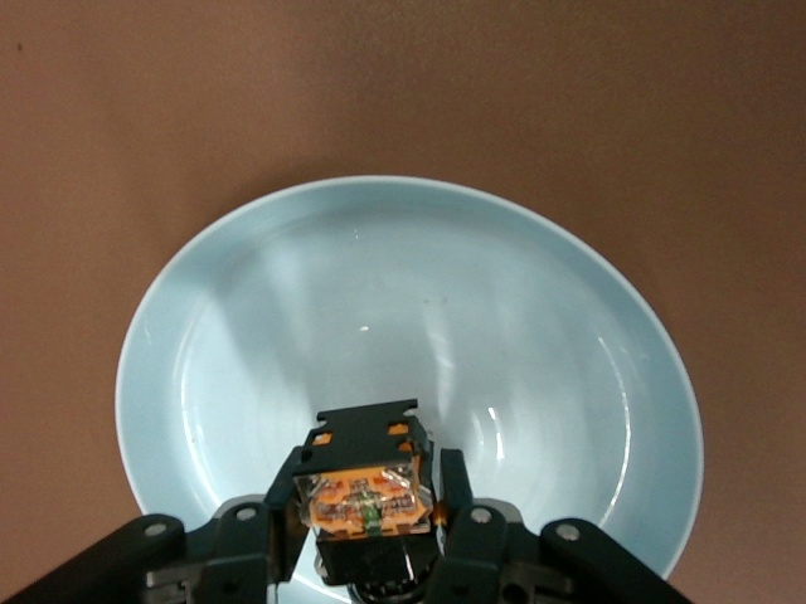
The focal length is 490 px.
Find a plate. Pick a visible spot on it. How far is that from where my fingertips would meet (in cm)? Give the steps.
Where the fingertips would meet: pixel (376, 491), depth ≈ 16.4 cm
Plate: pixel (359, 290), depth ≈ 15.3 cm
Forward = object depth - fingertip depth = 15.3 - 16.4 = -1.1 cm
Right of the fingertips ≈ -0.4 cm
Down from the fingertips ≈ -6.8 cm
Total distance = √(forward² + right² + down²) = √((-1.1)² + (-0.4)² + (-6.8)²) = 6.9 cm
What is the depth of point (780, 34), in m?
0.121
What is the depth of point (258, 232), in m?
0.144
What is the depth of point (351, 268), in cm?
15.0
